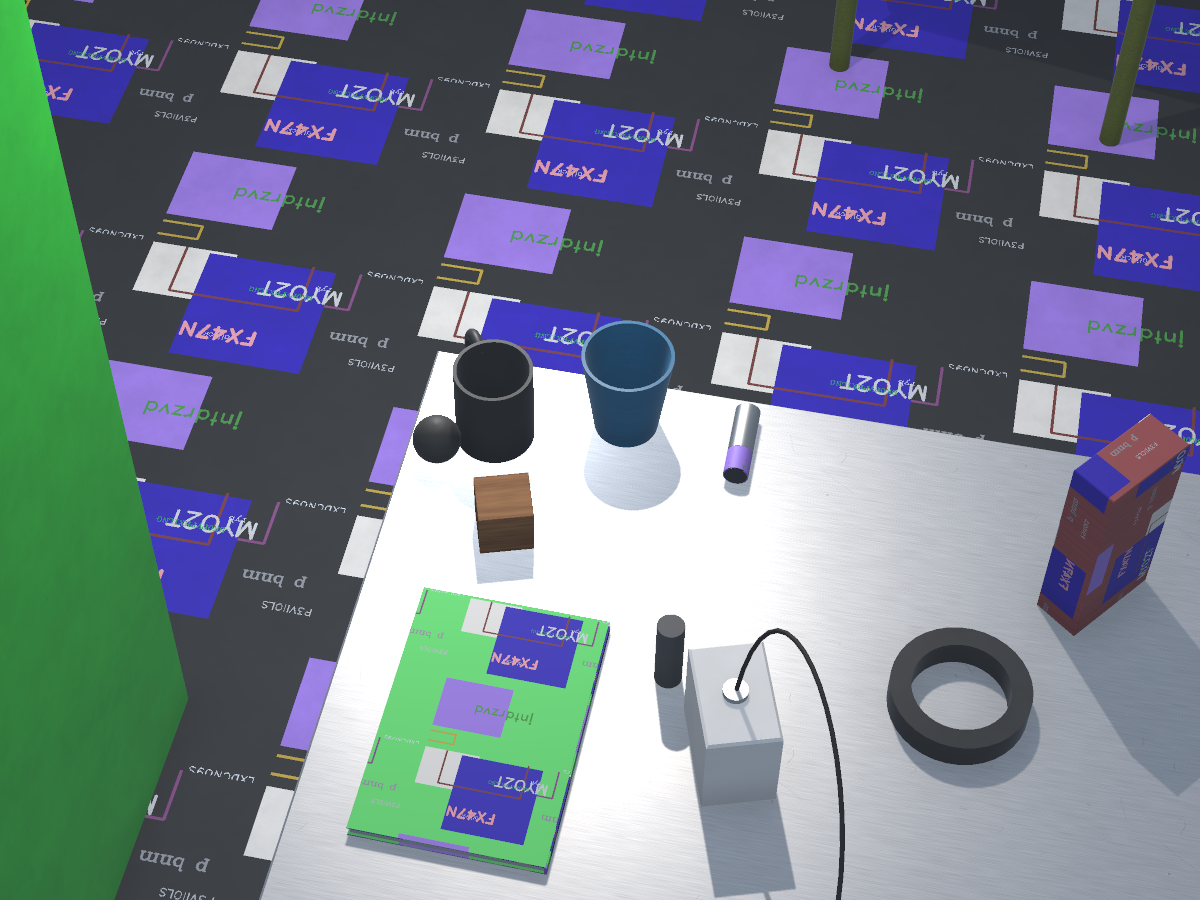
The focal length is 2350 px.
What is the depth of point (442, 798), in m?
1.721
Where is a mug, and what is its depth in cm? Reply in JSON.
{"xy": [493, 398], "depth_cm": 186.8}
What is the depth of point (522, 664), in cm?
179.4
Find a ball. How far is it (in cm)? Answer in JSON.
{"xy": [436, 439], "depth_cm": 189.8}
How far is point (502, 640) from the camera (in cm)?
180.8
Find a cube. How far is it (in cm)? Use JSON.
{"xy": [504, 512], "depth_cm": 184.2}
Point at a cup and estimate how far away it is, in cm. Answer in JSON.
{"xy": [627, 368], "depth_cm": 194.6}
